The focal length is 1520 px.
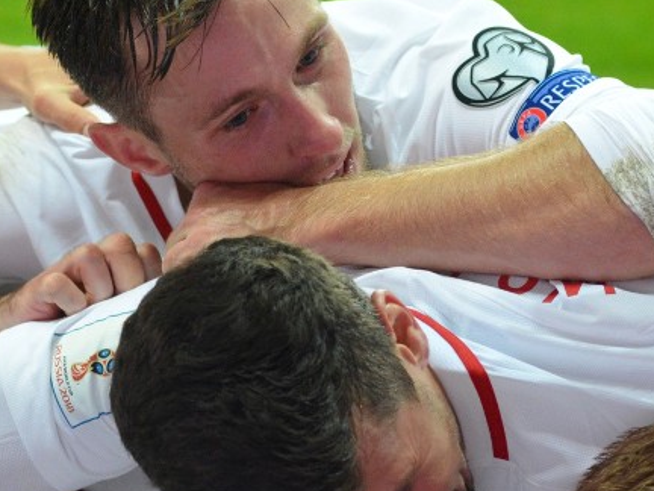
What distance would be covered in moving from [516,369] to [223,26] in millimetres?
807

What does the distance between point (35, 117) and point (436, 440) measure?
4.56ft

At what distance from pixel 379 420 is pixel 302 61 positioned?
80 cm

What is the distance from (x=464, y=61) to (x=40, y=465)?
1186 mm

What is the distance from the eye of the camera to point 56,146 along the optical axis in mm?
3291

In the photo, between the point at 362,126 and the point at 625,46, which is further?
the point at 625,46

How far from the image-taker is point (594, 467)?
263cm

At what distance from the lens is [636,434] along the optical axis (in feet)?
8.55

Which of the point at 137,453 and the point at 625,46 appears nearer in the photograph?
the point at 137,453

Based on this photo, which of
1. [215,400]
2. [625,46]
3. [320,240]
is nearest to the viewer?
[215,400]

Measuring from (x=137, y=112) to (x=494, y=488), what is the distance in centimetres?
98

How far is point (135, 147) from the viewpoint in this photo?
3.02 metres

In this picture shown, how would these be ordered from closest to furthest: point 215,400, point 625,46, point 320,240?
point 215,400, point 320,240, point 625,46

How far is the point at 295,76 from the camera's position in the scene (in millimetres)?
2836

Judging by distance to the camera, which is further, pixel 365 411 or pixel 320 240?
pixel 320 240

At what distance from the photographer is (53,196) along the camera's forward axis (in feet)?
10.5

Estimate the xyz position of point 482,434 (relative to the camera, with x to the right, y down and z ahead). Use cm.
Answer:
(27, 33, 265)

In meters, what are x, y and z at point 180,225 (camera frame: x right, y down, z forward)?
(-0.29, -0.04, 2.96)

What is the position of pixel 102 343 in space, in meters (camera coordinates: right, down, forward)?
(-0.39, 0.17, 2.61)

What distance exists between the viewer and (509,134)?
300cm

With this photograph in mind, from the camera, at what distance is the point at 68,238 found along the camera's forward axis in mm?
3205

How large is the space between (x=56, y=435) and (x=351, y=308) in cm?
59

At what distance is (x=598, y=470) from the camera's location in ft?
8.53
